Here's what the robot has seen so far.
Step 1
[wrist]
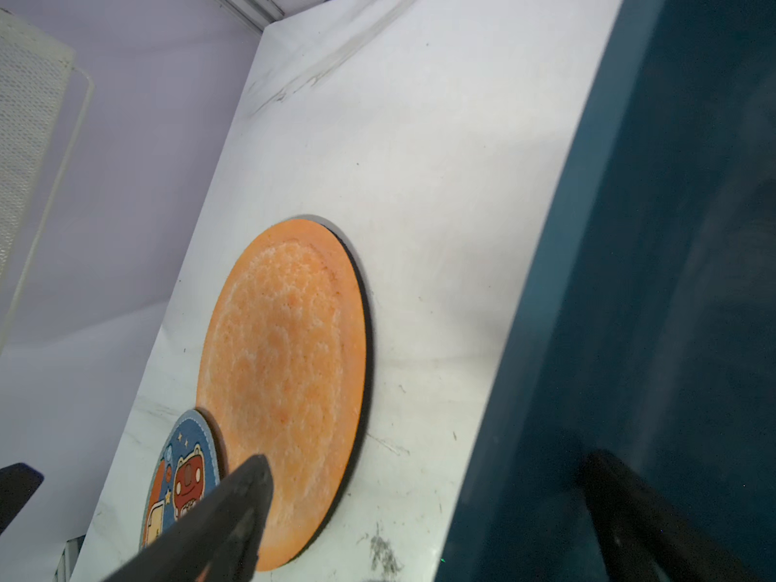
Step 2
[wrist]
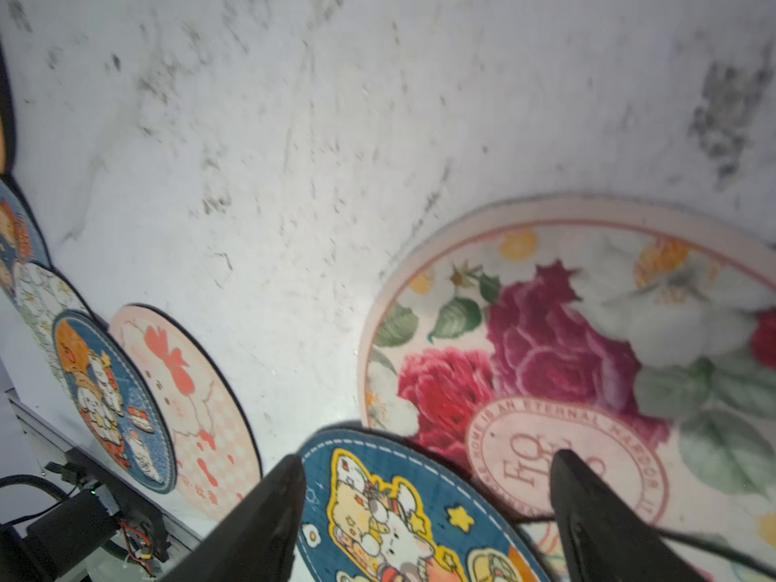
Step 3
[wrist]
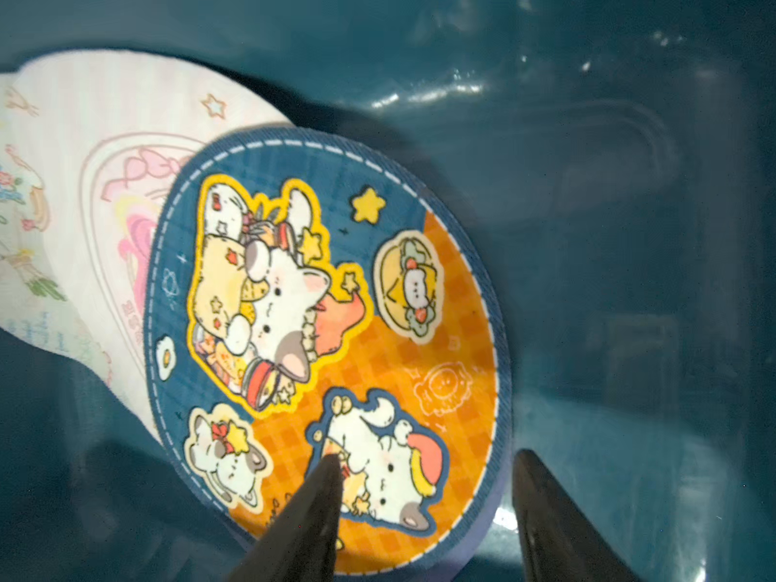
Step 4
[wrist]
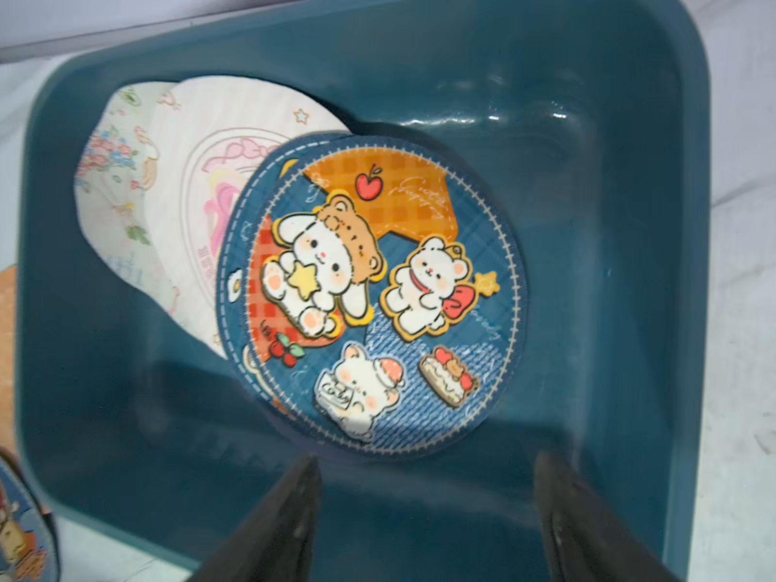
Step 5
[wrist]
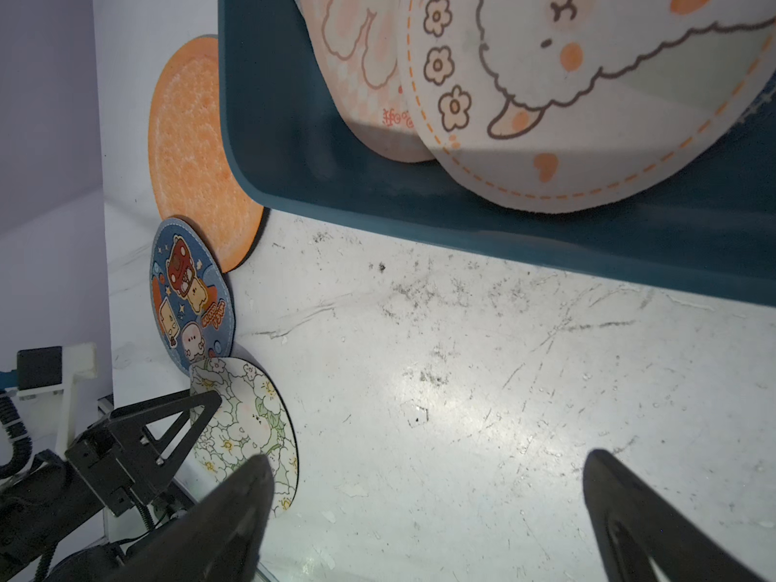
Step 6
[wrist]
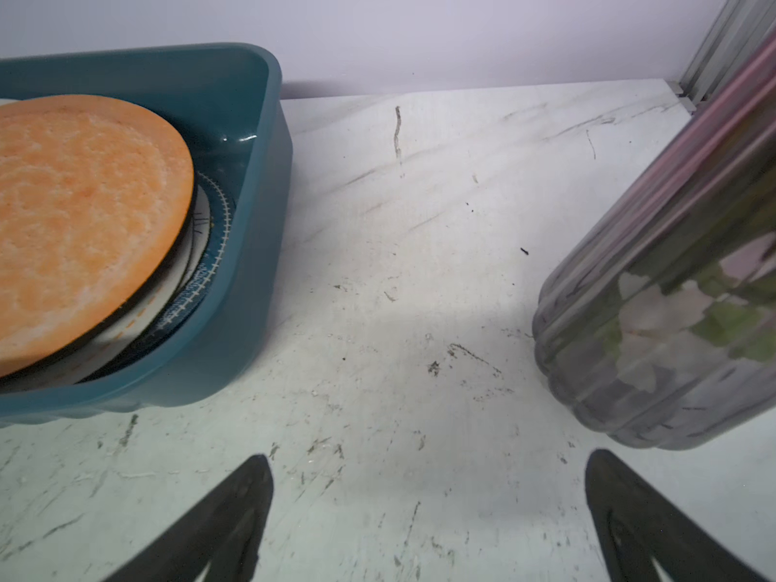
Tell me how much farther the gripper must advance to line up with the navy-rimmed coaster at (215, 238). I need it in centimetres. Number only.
16.1

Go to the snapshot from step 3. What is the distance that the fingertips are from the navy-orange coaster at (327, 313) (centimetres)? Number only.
6.4

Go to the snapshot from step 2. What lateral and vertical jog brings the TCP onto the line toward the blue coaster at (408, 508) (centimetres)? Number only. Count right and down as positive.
-0.9, 7.9

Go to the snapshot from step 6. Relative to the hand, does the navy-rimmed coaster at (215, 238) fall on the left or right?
left

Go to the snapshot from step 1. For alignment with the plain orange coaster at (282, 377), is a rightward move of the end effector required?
No

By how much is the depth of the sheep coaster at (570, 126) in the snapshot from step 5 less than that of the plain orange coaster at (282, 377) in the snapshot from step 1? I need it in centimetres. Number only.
5.5

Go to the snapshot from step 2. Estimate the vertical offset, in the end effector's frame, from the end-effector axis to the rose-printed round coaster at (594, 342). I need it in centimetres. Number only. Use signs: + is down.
-2.6

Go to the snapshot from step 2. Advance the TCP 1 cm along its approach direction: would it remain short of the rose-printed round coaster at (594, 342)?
Yes

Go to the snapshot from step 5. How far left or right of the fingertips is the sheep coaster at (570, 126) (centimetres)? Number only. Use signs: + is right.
7.2

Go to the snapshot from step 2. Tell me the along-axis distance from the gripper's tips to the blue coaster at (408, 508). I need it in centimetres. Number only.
3.8

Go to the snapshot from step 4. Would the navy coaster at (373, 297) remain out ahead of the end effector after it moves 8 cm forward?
Yes

